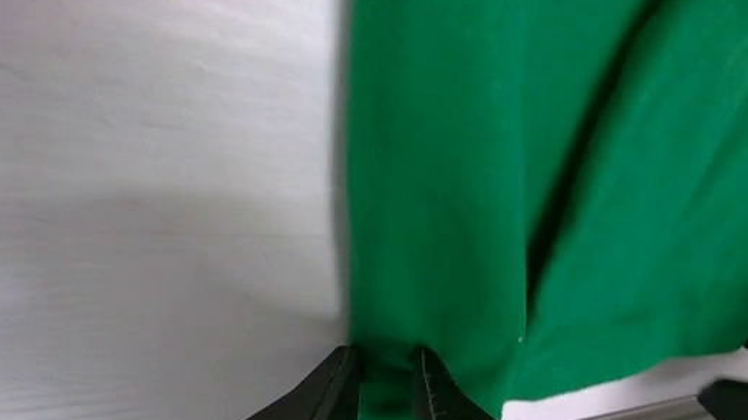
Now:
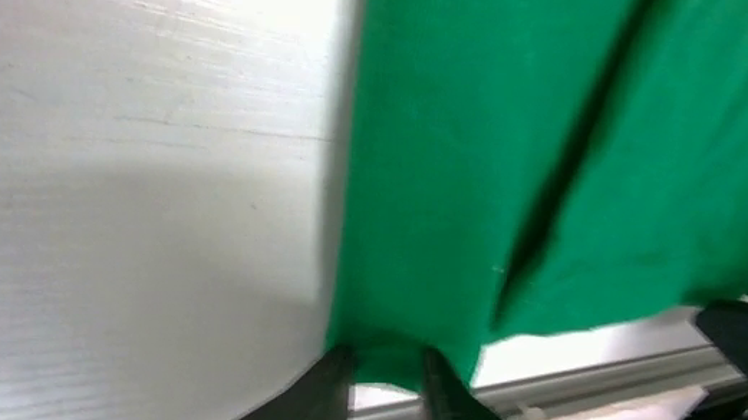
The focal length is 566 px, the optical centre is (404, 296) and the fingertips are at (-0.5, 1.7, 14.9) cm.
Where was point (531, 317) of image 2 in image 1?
[520, 384]
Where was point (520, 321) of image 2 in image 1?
[511, 387]
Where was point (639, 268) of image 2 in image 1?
[621, 331]
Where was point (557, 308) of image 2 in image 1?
[545, 374]
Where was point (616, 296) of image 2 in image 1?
[603, 357]
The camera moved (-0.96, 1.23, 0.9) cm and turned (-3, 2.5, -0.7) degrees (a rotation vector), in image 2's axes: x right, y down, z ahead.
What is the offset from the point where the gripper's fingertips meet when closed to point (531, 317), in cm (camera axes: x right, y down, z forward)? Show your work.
Match in image 1: (520, 384)
Lens distortion: small
With the camera's turn undone = (520, 384) rotated by (3, -2.5, 0.7) degrees = (493, 355)
Parallax in x = 493 - 531 = -38 px
Pixels from centre = 493 - 404 = 89 px
Depth = (focal length * move right - pixels from centre * move ahead) / parallax = (566 * (-0.96) - 89 * 0.9) / (-38) = (-543.36 - 80.1) / (-38) = -623.46 / (-38) = 16.4 cm
Right of the camera = (x - centre x) * depth / focal length = (531 - 404) * 16.4 / 566 = 3.7 cm
Down from the camera = (y - centre y) * depth / focal length = (317 - 296) * 16.4 / 566 = 0.6 cm
Offset = (right, down, depth) - fingertips = (3.7, 0.6, 16.4) - (-0.5, 1.7, 14.9) = (4.2, -1.1, 1.5) cm
Is that point where the fingertips would close? no
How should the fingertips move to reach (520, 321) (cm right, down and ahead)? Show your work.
Match in image 1: (511, 387)
Lens distortion: small
With the camera's turn undone = (511, 387) rotated by (3, -2.5, 0.7) degrees = (484, 357)
Parallax in x = 484 - 520 = -36 px
Pixels from centre = 484 - 404 = 80 px
Depth = (focal length * move right - pixels from centre * move ahead) / parallax = (566 * (-0.96) - 80 * 0.9) / (-36) = (-543.36 - 72) / (-36) = -615.36 / (-36) = 17.1 cm
Right of the camera = (x - centre x) * depth / focal length = (520 - 404) * 17.1 / 566 = 3.5 cm
Down from the camera = (y - centre y) * depth / focal length = (321 - 296) * 17.1 / 566 = 0.8 cm
Offset = (right, down, depth) - fingertips = (3.5, 0.8, 17.1) - (-0.5, 1.7, 14.9) = (4.0, -0.9, 2.2) cm
Is that point where the fingertips would close? no
